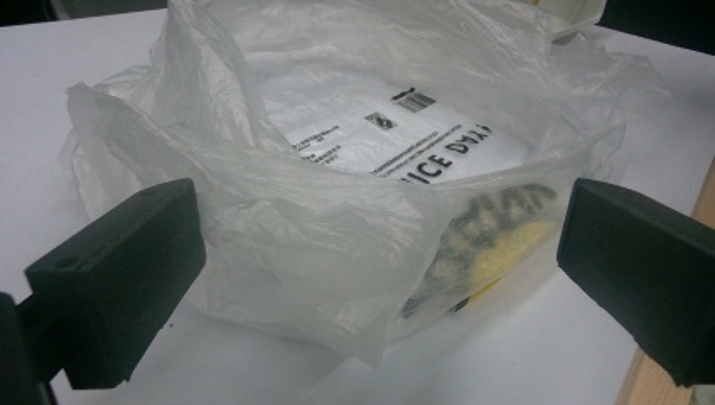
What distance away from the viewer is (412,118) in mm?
281

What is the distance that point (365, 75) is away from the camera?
1.049ft

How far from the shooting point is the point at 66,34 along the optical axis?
0.330m

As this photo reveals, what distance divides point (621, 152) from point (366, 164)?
0.217 m

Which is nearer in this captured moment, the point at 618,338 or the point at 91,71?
the point at 618,338

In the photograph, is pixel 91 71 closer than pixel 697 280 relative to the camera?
No

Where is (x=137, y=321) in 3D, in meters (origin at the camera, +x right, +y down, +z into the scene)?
(-0.038, 0.021, 0.063)

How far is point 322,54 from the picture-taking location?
324 mm

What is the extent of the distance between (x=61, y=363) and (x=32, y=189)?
185mm

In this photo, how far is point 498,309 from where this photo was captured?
17.0 centimetres

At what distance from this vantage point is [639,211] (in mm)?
70

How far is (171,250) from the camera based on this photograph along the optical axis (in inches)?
2.88

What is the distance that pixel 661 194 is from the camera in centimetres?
25.6

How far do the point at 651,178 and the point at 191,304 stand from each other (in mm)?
318

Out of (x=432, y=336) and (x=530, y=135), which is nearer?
(x=432, y=336)

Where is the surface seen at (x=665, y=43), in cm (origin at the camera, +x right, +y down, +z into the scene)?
(47.5, -24.7, 56.1)

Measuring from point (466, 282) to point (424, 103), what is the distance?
0.180 metres
